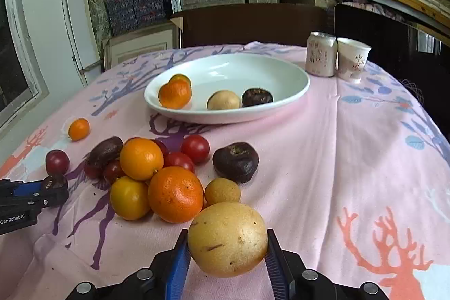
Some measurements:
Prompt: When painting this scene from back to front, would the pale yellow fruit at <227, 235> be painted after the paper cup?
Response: Yes

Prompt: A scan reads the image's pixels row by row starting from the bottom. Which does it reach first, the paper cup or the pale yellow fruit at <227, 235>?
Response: The pale yellow fruit

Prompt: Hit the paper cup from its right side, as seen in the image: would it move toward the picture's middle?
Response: Yes

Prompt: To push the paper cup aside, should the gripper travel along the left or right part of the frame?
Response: Right

